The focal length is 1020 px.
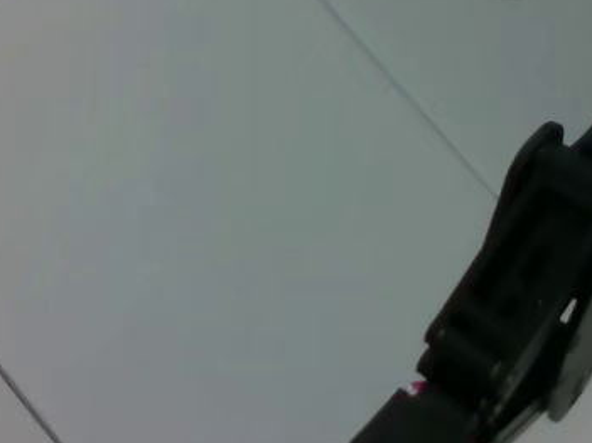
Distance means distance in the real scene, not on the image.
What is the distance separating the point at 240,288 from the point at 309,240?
5.7cm

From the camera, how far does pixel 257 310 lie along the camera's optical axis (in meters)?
0.543

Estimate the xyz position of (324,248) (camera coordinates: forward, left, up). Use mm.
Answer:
(582, -16, -15)

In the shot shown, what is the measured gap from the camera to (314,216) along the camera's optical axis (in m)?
0.588

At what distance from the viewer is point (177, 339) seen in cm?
51.4

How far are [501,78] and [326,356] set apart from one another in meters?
0.265

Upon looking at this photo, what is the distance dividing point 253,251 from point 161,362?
0.285ft

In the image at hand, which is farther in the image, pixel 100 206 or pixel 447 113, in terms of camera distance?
pixel 447 113

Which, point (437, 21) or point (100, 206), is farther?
point (437, 21)

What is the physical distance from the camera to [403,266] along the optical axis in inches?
23.70

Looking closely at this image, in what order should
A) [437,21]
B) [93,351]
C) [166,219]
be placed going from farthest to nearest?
[437,21] → [166,219] → [93,351]

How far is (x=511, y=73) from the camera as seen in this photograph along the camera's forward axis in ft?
2.352

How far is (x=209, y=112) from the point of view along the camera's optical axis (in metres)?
0.586

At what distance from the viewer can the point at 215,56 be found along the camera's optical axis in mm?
605

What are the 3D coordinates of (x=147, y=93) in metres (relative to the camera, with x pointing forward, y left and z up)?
(0.572, 0.083, 0.072)

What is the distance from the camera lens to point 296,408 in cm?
52.8

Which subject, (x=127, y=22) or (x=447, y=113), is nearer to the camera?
(x=127, y=22)

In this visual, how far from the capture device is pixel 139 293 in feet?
1.687

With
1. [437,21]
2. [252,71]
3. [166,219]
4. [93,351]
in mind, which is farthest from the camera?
[437,21]

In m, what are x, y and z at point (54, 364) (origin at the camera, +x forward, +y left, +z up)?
(0.477, 0.112, -0.066)

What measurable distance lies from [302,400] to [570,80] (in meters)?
0.346

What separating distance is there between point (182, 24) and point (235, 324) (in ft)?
0.618

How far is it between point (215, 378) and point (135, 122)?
0.148 metres
